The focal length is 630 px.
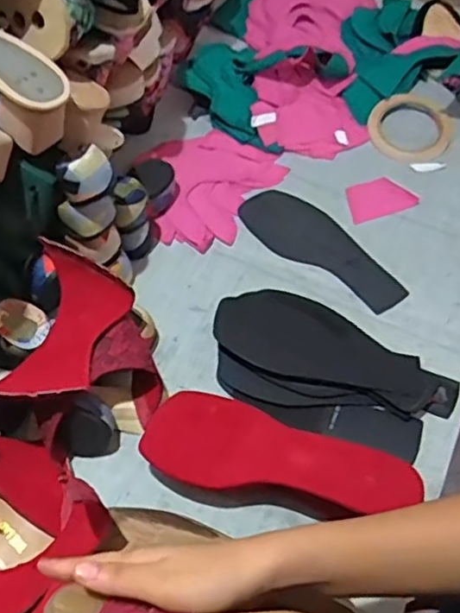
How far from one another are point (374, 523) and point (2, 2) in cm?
57.4

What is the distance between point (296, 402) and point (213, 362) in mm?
93

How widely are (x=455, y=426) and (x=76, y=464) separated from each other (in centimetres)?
36.5

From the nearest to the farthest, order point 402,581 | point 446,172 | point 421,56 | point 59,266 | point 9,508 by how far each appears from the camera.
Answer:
point 402,581 < point 9,508 < point 59,266 < point 446,172 < point 421,56

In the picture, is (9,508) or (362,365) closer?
(9,508)

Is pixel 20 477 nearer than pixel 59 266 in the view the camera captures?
Yes

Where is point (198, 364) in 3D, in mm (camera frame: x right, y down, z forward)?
(-35, 63, 648)

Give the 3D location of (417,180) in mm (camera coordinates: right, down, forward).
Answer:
(223, -145, 807)

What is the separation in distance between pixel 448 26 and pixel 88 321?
2.210ft

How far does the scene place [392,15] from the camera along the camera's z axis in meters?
0.975

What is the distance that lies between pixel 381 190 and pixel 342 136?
93 mm

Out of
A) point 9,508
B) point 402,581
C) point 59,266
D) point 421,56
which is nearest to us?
point 402,581

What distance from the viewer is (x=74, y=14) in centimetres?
59.8

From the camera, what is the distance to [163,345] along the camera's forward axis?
2.166ft

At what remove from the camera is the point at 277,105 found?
2.767 ft

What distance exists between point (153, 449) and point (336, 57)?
0.592 meters

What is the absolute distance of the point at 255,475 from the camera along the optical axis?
20.46 inches

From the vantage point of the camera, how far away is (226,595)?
0.341 metres

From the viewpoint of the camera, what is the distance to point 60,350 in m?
0.575

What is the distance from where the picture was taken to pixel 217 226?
2.452ft

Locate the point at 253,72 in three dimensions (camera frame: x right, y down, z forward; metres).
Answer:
(0.026, -0.292, 0.861)

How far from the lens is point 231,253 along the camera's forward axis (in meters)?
0.731

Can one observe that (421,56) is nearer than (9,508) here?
No
